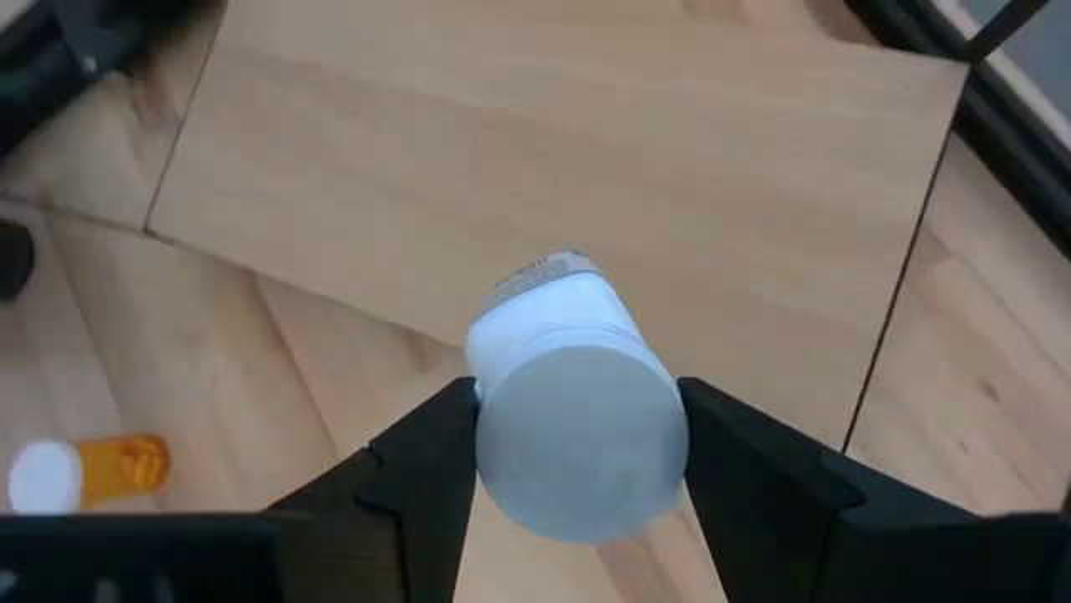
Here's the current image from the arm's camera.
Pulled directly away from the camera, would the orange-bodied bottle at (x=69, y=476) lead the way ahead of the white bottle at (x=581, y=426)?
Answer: yes
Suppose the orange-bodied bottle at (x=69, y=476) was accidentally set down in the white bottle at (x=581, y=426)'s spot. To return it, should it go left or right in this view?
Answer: left
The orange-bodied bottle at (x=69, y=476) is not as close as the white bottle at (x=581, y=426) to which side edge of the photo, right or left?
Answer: right
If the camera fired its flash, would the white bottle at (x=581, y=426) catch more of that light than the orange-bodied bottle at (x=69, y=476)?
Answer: yes
